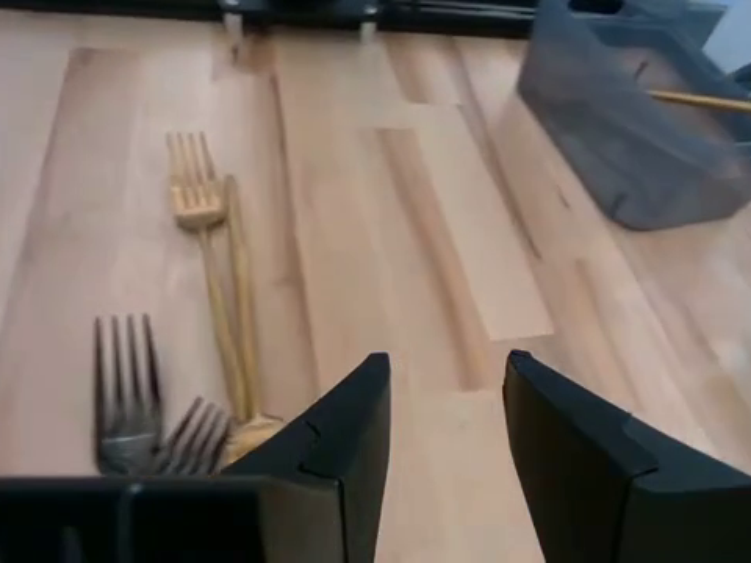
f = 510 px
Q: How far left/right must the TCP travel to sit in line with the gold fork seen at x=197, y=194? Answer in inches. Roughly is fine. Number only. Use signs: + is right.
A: -5
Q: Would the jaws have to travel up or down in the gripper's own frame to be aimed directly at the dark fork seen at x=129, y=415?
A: down
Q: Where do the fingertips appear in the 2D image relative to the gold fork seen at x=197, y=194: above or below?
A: below
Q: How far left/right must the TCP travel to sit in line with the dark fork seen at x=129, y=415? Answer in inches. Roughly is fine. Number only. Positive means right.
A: -5
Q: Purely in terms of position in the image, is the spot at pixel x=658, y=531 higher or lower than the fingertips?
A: lower
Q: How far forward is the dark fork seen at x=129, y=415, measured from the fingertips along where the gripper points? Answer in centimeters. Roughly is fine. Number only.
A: 8
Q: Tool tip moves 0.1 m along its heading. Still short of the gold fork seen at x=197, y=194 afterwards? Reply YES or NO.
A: YES
